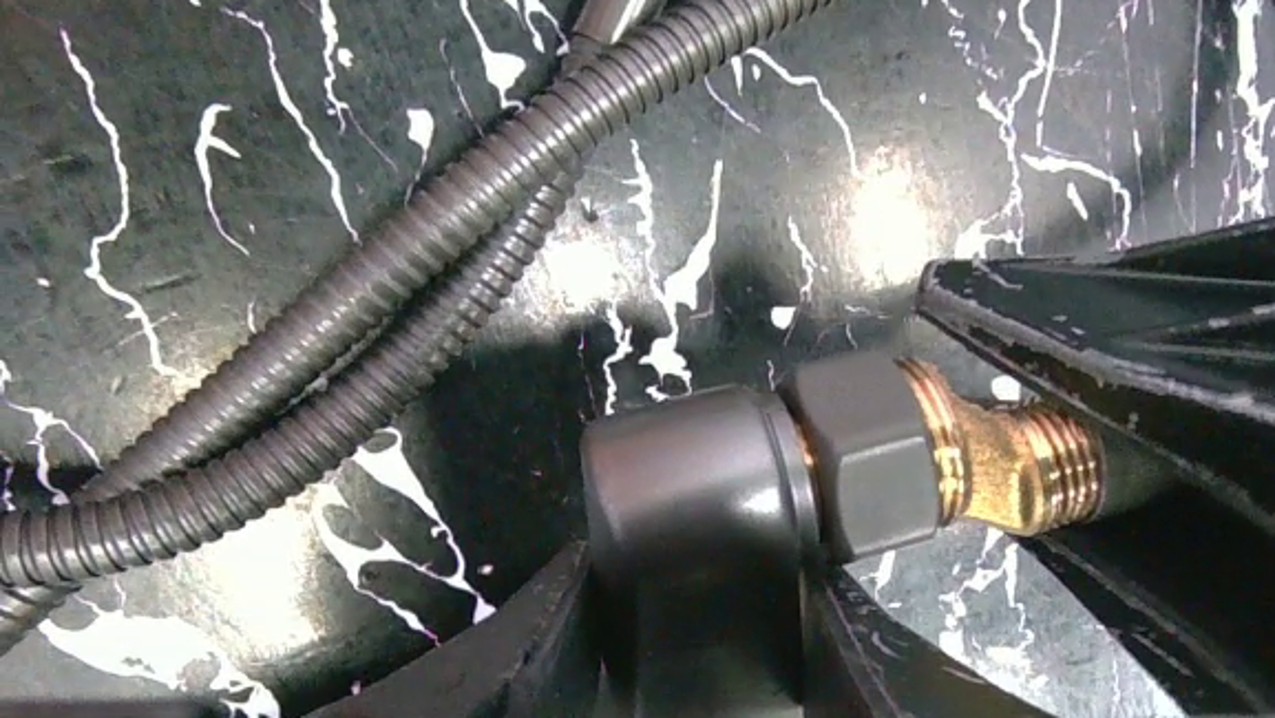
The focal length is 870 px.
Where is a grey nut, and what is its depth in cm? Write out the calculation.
Pixel: (851, 403)
Edges: (837, 355), (895, 546)
Size in the image = √((895 - 837)² + (546 - 355)²) = 200 px
Real size ≈ 2.7 cm
Distance from the camera = focal length × real size / size in the image = 870 × 2.7 / 200 = 11.7 cm
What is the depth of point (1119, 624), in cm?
13.2
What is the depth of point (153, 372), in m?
0.168
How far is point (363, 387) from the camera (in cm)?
16.7
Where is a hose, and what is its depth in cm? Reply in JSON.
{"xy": [60, 546], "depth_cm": 14.6}
